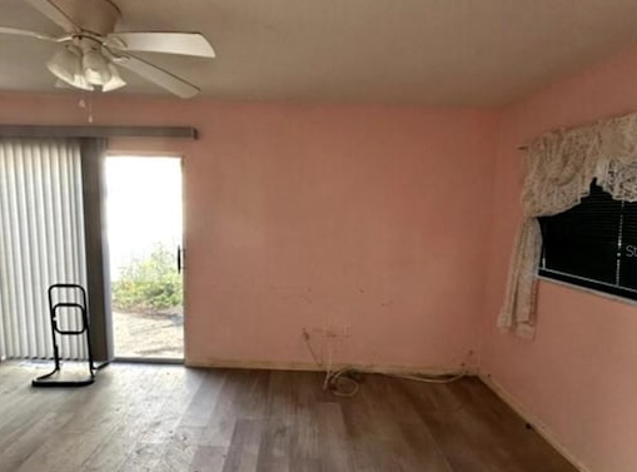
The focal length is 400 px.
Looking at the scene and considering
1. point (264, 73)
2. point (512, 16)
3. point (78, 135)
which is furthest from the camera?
point (78, 135)

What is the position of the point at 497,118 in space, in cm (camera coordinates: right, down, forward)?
(151, -100, 356)

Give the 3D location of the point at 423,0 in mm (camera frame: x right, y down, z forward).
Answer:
(428, -968, 1720)

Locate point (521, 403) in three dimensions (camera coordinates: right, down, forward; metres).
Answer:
(1.50, 1.25, 3.04)

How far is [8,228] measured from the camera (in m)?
3.32

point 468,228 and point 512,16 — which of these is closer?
point 512,16

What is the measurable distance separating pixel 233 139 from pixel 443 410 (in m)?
2.76

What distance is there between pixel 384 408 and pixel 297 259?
4.63ft

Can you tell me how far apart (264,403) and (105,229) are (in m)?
2.00

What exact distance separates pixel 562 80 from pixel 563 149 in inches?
20.3

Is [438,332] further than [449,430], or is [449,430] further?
[438,332]

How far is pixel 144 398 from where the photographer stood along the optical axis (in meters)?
2.93

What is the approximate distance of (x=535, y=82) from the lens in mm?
2809

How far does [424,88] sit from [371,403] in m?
2.38

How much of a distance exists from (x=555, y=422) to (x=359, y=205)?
6.83 feet

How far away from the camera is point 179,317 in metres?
3.73

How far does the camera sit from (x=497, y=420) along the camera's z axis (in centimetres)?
291

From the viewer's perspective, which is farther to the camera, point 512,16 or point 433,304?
point 433,304

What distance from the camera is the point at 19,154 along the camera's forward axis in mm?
3273

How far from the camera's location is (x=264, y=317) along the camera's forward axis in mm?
3597

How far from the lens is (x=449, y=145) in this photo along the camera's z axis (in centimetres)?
356

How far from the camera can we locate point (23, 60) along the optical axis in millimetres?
2425

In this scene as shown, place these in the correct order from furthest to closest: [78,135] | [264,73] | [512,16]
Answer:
[78,135], [264,73], [512,16]
